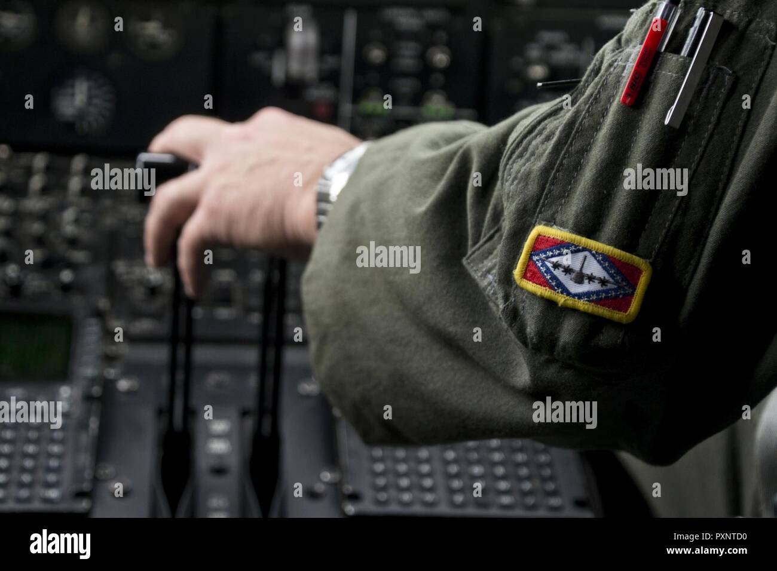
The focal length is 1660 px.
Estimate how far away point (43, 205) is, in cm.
115.0
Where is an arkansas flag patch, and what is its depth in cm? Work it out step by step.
Pixel: (583, 274)
Opposite edges: (520, 254), (644, 294)
Span in the image = sqrt((644 - 520)^2 + (294 - 254)^2) = 130 px
True span: about 5.5 cm
Depth = focal length * true span / span in the image = 1660 * 5.5 / 130 = 70.2 cm
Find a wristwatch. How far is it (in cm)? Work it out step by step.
Pixel: (336, 181)
Opposite edges: (316, 227), (365, 141)
Span in the image = sqrt((365 - 316)^2 + (227 - 141)^2) = 99 px
True span: about 5.4 cm
Depth = focal length * true span / span in the image = 1660 * 5.4 / 99 = 90.5 cm
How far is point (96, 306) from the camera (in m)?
1.088
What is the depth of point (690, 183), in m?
0.695
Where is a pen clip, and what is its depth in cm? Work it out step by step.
Pixel: (694, 70)
Opposite edges: (671, 126), (718, 14)
Span in the image = sqrt((718 - 671)^2 + (126 - 14)^2) = 121 px
True span: about 5.1 cm
Depth = focal length * true span / span in the image = 1660 * 5.1 / 121 = 70.0 cm
